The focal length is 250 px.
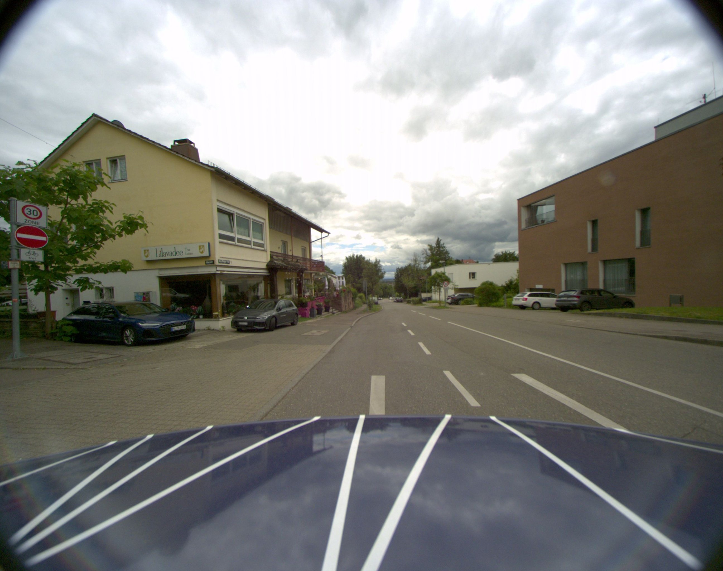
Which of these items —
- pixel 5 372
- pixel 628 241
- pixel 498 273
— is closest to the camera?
pixel 5 372

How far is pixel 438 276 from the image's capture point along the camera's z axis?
29.9 m

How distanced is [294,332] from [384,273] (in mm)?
21498

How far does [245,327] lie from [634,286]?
2491 centimetres

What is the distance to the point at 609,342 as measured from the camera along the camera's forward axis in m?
7.93

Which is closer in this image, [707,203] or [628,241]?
[707,203]

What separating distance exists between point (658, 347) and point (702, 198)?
1433 centimetres

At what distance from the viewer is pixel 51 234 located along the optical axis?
8.18 meters

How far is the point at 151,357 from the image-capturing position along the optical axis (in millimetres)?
7265

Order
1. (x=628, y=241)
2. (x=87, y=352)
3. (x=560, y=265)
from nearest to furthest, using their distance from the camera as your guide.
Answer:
(x=87, y=352), (x=628, y=241), (x=560, y=265)

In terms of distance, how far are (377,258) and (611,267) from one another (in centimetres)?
2115

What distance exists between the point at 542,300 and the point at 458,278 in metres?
31.2

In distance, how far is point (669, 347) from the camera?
710cm

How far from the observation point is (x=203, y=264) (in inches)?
443

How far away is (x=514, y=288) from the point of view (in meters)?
41.9

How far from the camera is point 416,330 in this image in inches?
452

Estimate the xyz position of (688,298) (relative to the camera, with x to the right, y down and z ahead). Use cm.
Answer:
(1904, 60, 1483)

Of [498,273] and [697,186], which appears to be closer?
[697,186]

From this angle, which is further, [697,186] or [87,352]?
[697,186]

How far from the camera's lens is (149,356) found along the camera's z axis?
7478mm

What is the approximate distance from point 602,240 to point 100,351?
2916 centimetres

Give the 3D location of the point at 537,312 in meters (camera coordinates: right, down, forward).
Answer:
(12.36, 1.74, 18.00)

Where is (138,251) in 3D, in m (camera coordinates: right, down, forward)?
(-10.47, -1.70, 11.86)
